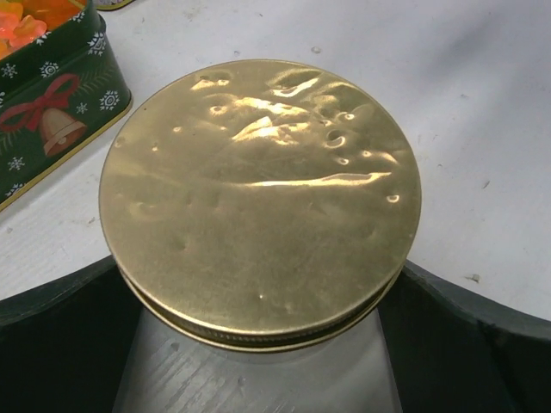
How much jaw opening does the gold lid require? [cm] Answer: 7.9 cm
